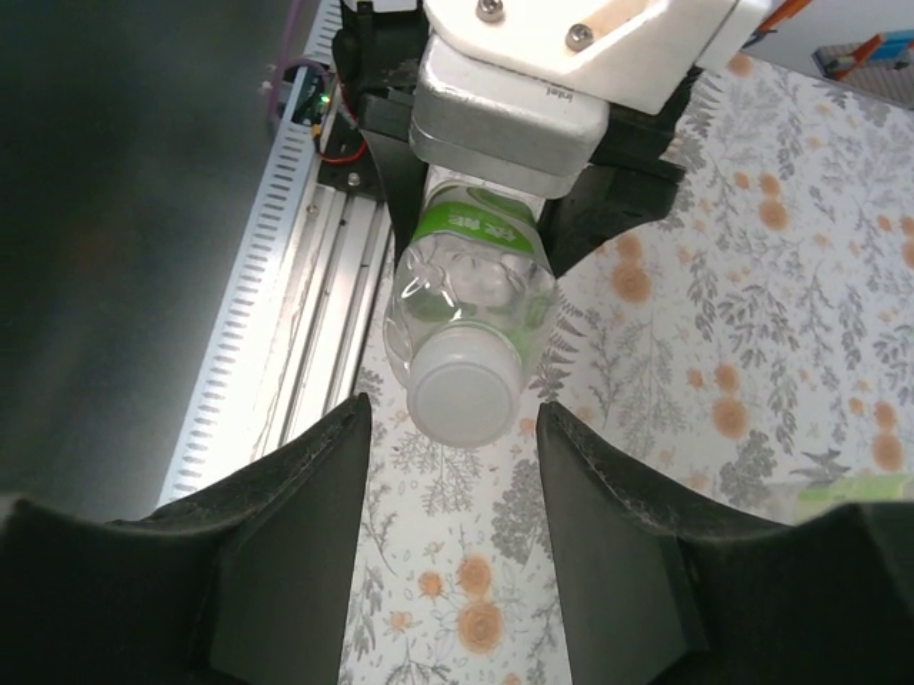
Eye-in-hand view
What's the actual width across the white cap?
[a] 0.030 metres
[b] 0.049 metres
a

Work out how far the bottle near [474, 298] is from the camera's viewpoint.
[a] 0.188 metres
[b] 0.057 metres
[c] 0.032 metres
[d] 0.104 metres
a

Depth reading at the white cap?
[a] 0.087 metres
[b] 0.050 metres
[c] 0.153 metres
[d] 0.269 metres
c

